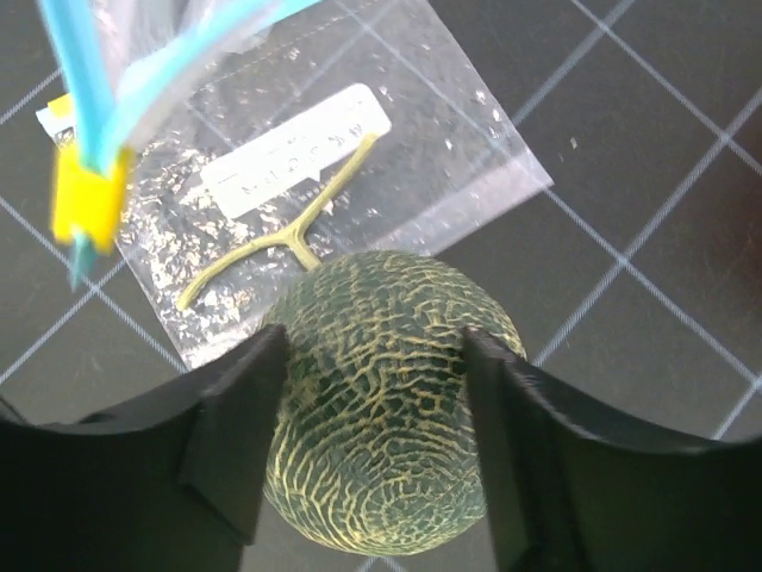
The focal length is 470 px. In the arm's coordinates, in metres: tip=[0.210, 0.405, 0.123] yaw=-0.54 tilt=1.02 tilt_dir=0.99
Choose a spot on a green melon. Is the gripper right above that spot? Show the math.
Green melon: at (374, 464)
Spot straight below the gripper: (374, 341)
Error right in the image ≈ 0.000 m
Error up in the image ≈ -0.035 m
Image right, in the arm's axes = (cos(yaw), sin(yaw)) = (cos(-0.54), sin(-0.54)) = (0.858, -0.514)
Image up, in the arm's axes = (-sin(yaw), cos(yaw)) = (0.514, 0.858)
Move = error right × image right + error up × image up = 0.000 × (0.858, -0.514) + (-0.035) × (0.514, 0.858) = (-0.018, -0.030) m
New position = tip + move = (0.210, 0.405) + (-0.018, -0.030) = (0.192, 0.375) m
Distance to move = √((-0.018)² + (-0.030)²) = 0.035 m
Lined up (within 0.02 m)? 0.035 ≥ 0.02, so no
